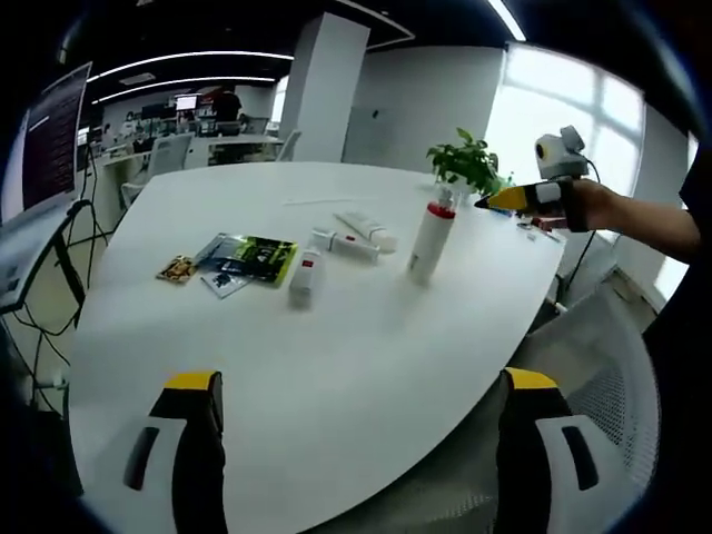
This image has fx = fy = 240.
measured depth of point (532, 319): 365 millimeters
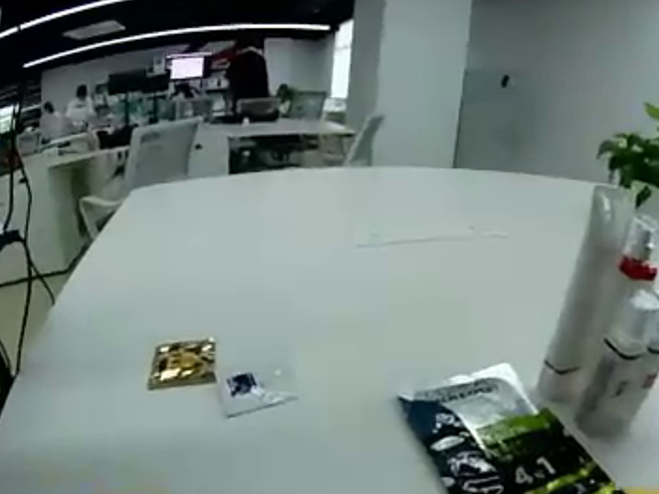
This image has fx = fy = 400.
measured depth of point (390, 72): 2876 millimeters
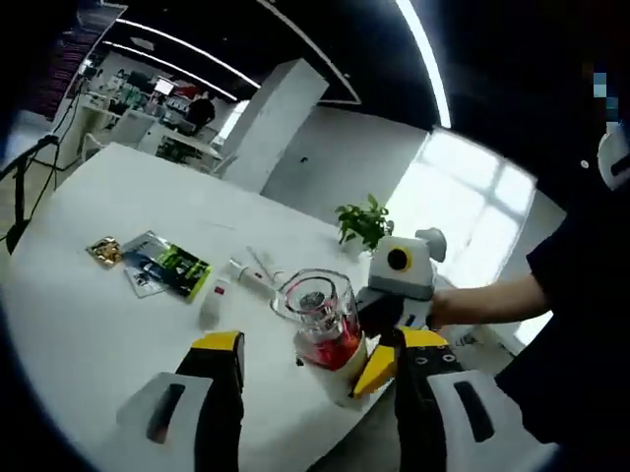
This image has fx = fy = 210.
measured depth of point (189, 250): 366 millimeters
